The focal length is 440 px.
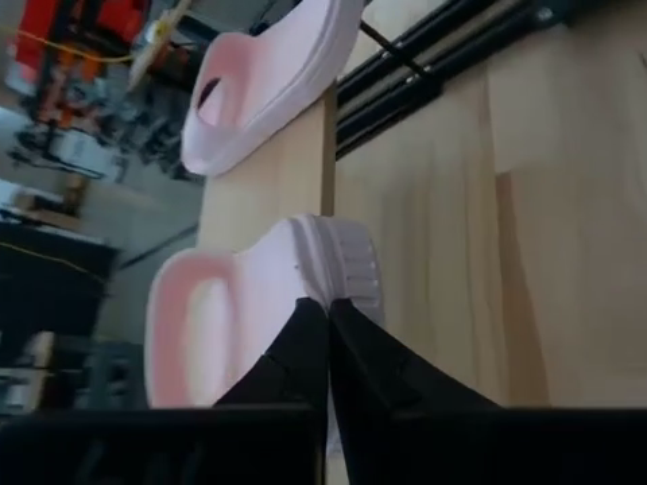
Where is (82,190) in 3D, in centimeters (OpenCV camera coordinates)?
(-254.9, -55.1, 440.2)

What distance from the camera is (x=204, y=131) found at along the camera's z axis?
361 mm

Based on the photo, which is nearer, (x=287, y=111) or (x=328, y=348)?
(x=328, y=348)

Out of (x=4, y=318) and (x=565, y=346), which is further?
(x=4, y=318)

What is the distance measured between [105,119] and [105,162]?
1.836 metres

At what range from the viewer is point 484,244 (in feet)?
1.173

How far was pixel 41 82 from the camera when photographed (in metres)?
2.512

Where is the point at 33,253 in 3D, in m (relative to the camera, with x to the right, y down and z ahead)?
(-2.837, 0.112, 4.001)

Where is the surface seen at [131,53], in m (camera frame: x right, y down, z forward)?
(-1.129, -1.114, 2.468)

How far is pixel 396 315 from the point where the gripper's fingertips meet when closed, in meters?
0.308

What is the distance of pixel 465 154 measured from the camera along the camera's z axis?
398 mm

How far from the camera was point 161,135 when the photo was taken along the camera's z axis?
302.6 cm

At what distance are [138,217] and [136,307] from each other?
1.186m

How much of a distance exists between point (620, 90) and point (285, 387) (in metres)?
0.346

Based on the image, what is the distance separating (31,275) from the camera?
3.947m

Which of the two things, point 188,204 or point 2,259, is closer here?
point 188,204

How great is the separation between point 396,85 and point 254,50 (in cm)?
16.8

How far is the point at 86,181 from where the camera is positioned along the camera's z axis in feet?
14.559

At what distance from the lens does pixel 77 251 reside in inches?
168.03

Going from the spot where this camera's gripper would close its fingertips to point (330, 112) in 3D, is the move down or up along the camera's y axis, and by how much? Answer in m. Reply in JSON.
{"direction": "up", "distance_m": 0.104}

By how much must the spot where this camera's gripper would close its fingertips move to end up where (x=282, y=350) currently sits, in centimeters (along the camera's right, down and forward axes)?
(-0.7, -0.1, -3.4)

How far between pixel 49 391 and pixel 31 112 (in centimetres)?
190.7

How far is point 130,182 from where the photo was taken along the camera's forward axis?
184.57 inches

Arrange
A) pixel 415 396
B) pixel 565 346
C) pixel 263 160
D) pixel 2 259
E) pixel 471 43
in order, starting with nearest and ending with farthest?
pixel 415 396 < pixel 565 346 < pixel 263 160 < pixel 471 43 < pixel 2 259

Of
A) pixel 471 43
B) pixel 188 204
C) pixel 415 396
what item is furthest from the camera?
pixel 188 204

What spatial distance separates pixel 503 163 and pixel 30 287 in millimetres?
4635

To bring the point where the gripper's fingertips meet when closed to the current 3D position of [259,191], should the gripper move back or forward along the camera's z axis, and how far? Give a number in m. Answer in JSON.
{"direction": "forward", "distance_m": 0.213}
